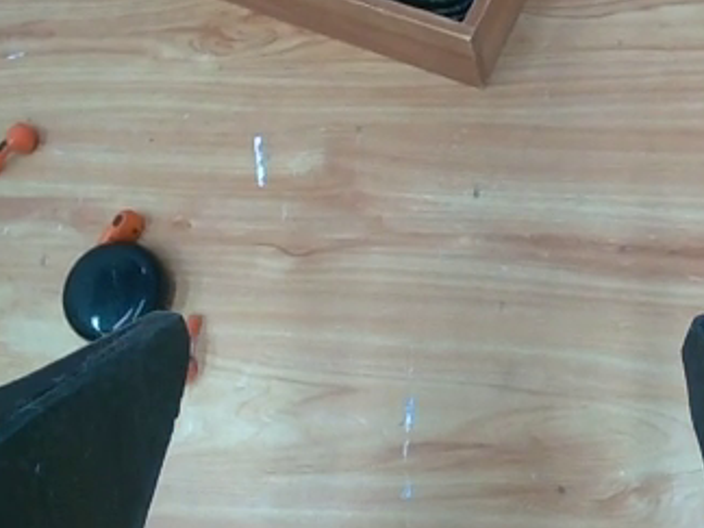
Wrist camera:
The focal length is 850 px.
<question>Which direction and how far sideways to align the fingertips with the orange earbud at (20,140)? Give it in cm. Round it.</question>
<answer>left: 22</answer>
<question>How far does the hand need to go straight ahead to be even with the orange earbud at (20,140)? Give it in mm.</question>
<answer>223</answer>
